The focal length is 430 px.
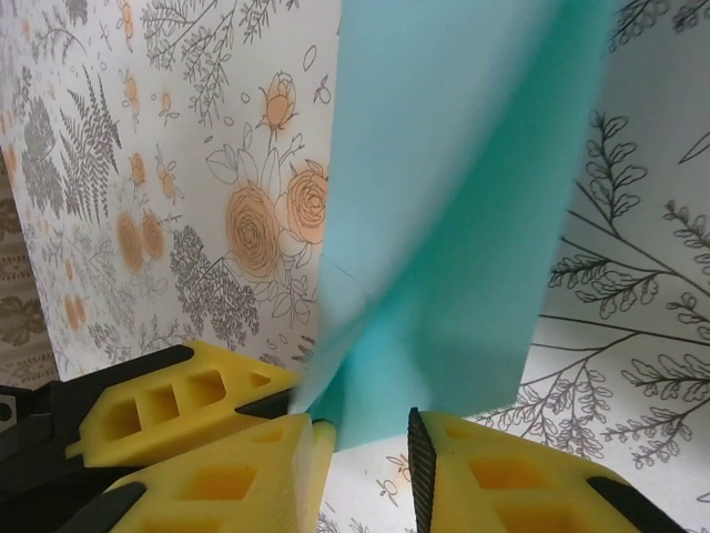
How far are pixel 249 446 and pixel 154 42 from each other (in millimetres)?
214

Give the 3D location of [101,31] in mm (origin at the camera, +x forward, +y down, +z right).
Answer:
(252, -138, -151)

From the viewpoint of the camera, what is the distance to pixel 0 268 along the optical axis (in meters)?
0.57

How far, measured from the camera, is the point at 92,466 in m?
0.11

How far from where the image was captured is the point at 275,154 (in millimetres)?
164

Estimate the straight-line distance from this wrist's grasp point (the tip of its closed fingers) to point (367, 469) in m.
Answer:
0.08

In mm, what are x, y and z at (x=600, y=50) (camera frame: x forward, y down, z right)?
(87, -44, 49)

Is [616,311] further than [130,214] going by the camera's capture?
No

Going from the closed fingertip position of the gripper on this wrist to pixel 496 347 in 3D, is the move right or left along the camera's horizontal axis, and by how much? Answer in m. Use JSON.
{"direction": "right", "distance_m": 0.035}

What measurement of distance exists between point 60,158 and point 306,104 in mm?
315

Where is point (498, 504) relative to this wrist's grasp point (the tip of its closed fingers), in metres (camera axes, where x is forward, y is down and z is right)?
(-0.035, -0.004, 0.018)

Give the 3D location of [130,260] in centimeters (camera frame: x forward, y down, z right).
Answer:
(29.2, -0.4, -15.5)

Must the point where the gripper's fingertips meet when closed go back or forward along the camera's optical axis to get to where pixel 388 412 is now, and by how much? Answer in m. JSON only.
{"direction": "forward", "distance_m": 0.047}

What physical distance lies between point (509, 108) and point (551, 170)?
0.057 feet

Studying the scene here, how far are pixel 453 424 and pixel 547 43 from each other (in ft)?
0.27

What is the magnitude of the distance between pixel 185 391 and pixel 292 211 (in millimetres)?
73

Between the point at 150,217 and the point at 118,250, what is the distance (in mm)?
70

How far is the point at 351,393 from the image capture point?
148 millimetres

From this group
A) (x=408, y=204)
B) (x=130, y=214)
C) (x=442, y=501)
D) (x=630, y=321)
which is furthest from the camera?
(x=130, y=214)

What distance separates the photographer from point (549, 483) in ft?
0.20

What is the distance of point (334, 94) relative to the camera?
13.8 centimetres

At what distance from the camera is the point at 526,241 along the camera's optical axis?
0.10m

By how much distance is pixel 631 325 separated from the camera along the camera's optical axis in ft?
0.30

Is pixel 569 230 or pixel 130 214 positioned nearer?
pixel 569 230

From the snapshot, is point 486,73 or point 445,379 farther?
point 445,379

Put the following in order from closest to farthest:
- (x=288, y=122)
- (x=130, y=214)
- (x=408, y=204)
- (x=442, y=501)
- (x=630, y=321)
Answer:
(x=442, y=501)
(x=630, y=321)
(x=408, y=204)
(x=288, y=122)
(x=130, y=214)

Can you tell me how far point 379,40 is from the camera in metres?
0.12
